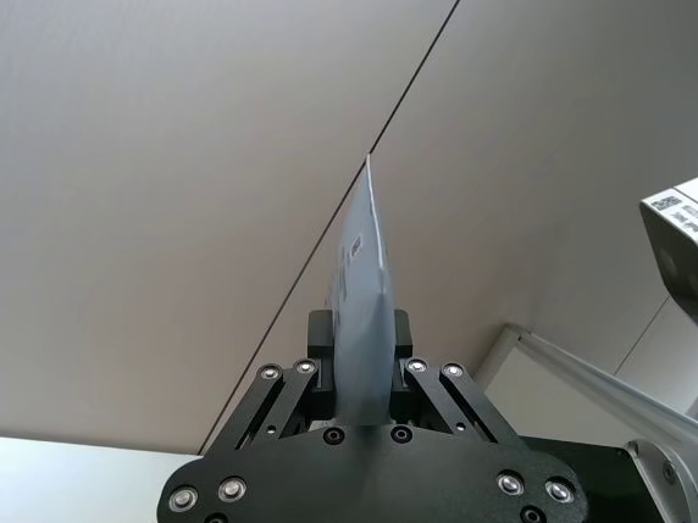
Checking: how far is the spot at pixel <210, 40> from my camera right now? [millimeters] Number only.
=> 424
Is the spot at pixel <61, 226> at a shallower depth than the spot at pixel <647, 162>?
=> yes
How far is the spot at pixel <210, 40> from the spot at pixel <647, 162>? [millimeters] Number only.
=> 710
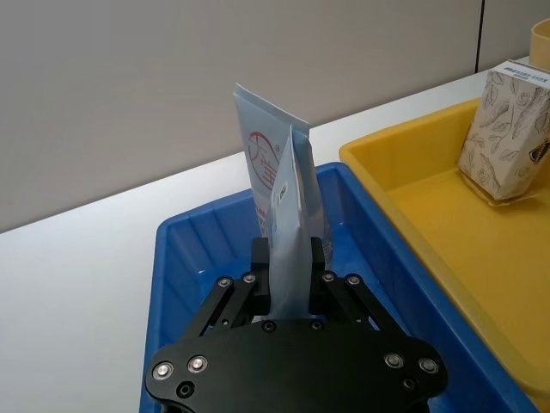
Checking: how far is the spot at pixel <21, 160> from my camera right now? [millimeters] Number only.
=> 429
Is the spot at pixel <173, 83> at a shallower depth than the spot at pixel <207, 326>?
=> no
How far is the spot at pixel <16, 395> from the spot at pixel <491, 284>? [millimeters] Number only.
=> 387
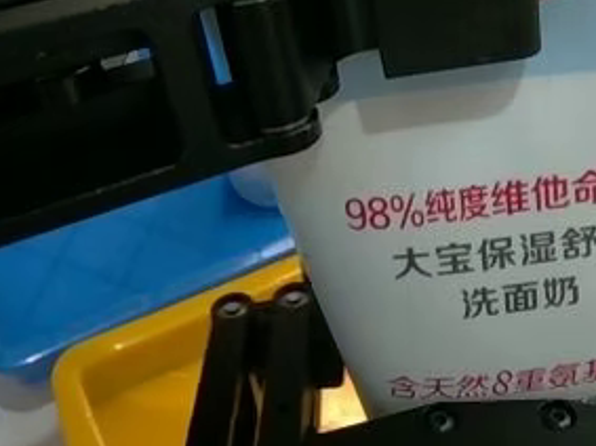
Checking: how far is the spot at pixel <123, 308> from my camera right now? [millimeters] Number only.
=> 385
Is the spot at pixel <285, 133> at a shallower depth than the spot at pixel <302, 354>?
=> yes
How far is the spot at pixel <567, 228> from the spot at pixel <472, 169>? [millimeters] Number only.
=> 16
